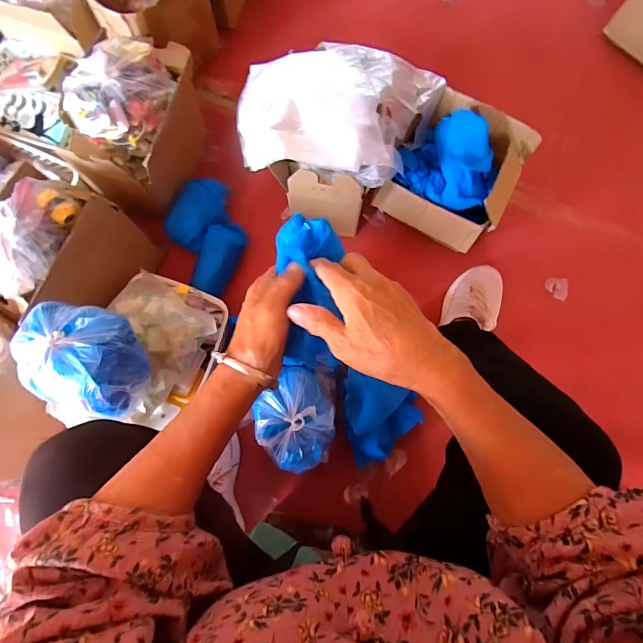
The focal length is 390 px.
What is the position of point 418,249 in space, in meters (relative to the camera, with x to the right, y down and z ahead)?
(0.207, -0.154, 0.837)

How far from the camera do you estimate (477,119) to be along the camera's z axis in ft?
2.062

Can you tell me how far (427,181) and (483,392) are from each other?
0.527 m

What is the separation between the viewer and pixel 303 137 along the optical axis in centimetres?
61.3

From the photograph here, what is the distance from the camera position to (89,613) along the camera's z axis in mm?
228

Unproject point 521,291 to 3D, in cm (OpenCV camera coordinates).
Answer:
(40.2, -6.1, 79.3)

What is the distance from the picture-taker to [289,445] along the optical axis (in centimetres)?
62.1

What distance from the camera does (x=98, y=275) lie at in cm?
68.4

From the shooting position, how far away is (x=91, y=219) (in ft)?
2.044

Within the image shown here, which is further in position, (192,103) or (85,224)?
(192,103)

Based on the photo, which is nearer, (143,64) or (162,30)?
(143,64)

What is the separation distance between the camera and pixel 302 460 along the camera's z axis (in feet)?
2.112

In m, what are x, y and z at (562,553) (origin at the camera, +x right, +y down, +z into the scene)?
(0.147, 0.142, 0.241)

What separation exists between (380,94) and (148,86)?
37.8cm

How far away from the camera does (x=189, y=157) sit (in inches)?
33.28

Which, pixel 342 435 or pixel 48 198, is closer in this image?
pixel 48 198

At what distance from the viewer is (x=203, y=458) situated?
30.7 centimetres

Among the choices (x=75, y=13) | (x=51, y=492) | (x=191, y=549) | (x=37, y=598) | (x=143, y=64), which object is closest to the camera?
(x=37, y=598)

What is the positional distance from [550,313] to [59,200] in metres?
0.898

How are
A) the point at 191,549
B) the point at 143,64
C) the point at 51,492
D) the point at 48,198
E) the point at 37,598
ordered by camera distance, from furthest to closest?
the point at 143,64, the point at 48,198, the point at 51,492, the point at 191,549, the point at 37,598

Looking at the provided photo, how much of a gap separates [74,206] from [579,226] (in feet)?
3.055

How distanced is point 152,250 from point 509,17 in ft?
3.331

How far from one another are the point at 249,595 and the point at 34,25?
120.6cm
